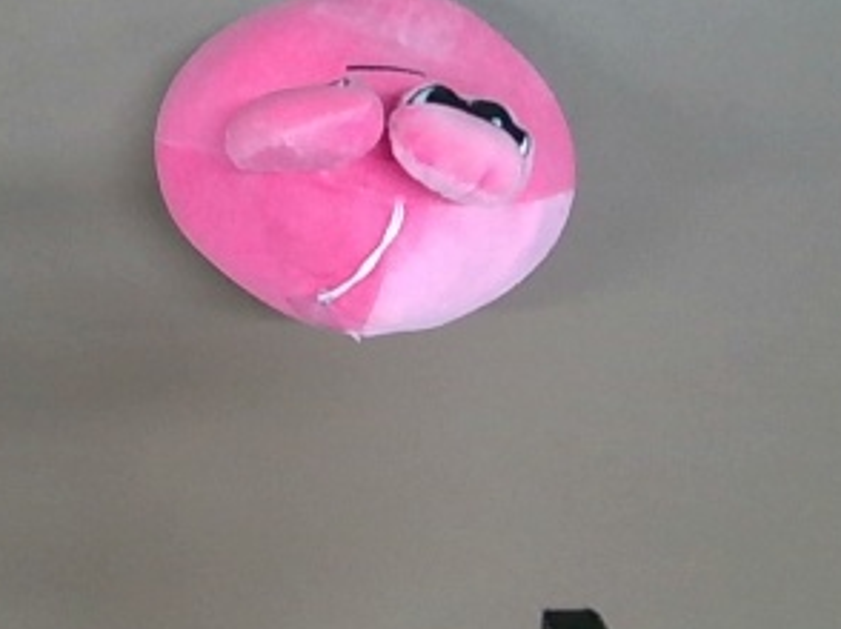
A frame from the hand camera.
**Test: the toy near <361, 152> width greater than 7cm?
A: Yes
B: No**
A: Yes

